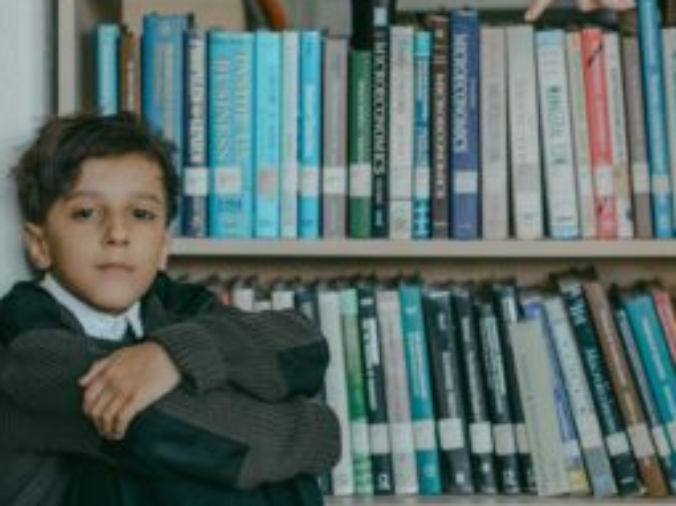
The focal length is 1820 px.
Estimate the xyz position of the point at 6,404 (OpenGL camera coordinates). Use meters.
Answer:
(-0.37, -0.17, -2.04)

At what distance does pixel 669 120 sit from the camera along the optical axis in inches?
92.0

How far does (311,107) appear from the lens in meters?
2.32

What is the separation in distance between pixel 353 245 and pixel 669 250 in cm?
40

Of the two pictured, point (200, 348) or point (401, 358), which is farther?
point (401, 358)

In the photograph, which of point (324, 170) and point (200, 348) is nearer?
point (200, 348)

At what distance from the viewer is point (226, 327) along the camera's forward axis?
2012 mm

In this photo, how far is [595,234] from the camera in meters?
2.35

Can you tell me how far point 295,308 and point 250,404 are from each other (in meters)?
0.36

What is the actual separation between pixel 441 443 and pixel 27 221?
0.60 metres

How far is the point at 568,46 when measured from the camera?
2336 millimetres

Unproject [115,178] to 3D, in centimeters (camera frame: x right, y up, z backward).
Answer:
(-26, 9, -211)

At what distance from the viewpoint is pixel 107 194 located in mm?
2099

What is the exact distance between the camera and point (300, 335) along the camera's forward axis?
82.3 inches

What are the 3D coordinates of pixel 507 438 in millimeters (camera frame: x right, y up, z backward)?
(218, -239, -2344)

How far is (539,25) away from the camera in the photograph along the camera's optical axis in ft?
8.28

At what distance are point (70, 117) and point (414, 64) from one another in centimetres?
46

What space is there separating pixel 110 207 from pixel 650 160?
0.71 meters

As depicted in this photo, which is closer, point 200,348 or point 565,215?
point 200,348

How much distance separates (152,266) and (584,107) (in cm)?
61

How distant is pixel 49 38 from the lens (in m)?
2.39
